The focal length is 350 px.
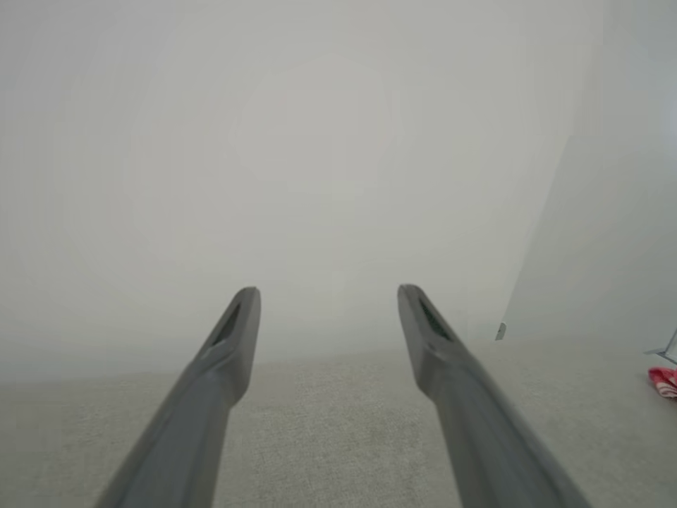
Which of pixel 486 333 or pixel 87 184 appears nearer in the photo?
pixel 87 184

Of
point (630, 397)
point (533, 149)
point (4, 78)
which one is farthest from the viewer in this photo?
point (533, 149)

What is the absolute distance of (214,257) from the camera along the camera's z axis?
43.0 centimetres

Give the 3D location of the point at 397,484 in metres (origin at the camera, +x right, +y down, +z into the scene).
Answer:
(0.041, 0.158, 0.240)

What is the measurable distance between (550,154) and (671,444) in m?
0.452

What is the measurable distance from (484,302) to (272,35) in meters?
0.569

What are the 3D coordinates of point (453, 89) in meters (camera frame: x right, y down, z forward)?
(0.158, -0.227, 0.467)

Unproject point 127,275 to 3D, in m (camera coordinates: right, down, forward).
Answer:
(-0.244, 0.025, 0.395)

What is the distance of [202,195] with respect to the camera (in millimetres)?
393

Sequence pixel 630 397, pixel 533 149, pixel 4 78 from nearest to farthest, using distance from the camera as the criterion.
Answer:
1. pixel 4 78
2. pixel 630 397
3. pixel 533 149

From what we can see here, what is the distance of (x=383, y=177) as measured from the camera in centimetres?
47.8

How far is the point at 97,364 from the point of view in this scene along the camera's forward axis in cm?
41.6

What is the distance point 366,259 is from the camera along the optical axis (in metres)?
0.524

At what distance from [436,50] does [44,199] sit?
48.3 centimetres

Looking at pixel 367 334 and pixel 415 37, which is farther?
pixel 367 334

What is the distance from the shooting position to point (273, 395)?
316 millimetres

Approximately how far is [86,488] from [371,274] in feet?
1.326

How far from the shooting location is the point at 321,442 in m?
0.269

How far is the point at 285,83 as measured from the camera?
0.379m

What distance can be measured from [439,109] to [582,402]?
386 millimetres

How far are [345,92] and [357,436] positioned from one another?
364 millimetres

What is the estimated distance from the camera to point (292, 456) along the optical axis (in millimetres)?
255

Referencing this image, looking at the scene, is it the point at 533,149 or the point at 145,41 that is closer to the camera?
the point at 145,41
